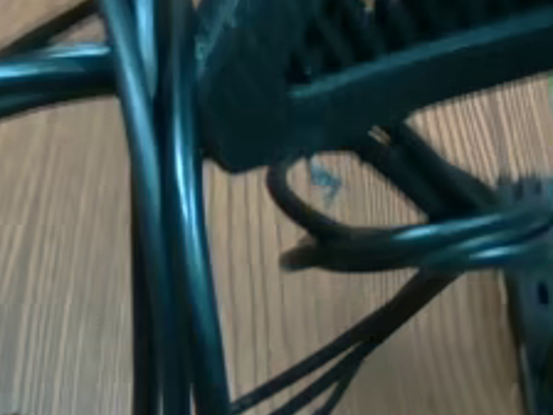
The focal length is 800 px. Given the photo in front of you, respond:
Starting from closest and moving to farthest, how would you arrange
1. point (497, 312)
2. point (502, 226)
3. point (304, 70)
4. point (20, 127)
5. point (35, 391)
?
point (304, 70) < point (502, 226) < point (35, 391) < point (497, 312) < point (20, 127)

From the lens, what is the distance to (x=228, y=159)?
11.7 cm

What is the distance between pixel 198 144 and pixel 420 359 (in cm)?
37.9

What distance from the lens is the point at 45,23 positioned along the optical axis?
0.59m

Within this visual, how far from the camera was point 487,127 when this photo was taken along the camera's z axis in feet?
1.90

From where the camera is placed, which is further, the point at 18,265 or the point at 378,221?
the point at 378,221

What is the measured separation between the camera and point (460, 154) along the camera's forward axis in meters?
0.56

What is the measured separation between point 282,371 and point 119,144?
19.2 cm

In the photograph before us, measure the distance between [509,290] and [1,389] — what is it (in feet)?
0.98

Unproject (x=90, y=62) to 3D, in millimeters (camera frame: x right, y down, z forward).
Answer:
(-25, -20, 110)

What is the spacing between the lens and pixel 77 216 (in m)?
0.50

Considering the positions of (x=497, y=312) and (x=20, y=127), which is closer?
(x=497, y=312)

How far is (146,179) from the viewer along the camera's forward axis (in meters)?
0.10

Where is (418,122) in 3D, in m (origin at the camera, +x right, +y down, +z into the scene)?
(0.099, -0.059, 0.576)

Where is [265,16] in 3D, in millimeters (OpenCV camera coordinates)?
(-2, -25, 110)

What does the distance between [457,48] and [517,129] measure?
488 mm

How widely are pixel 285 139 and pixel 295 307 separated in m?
0.36

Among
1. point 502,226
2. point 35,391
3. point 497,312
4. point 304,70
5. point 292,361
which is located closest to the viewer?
point 304,70

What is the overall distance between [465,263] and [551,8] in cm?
5.0

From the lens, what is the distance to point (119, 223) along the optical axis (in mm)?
497

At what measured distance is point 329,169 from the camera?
21.40 inches

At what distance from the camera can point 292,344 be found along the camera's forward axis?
1.510ft
